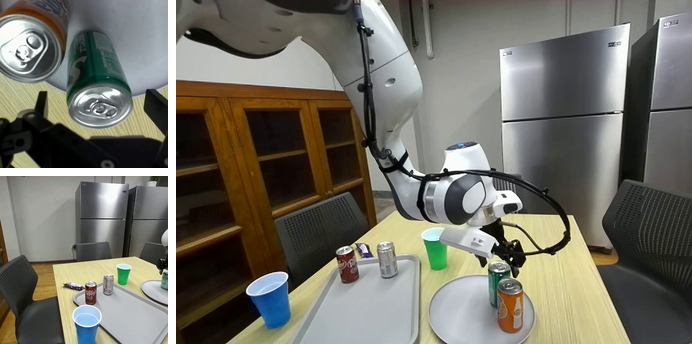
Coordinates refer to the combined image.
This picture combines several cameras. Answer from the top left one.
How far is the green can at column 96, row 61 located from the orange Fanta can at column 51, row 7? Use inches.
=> roughly 2.3 in
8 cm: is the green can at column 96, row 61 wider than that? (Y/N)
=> N
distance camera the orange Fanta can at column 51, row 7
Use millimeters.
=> roughly 137 mm
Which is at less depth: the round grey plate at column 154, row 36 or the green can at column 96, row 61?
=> the green can
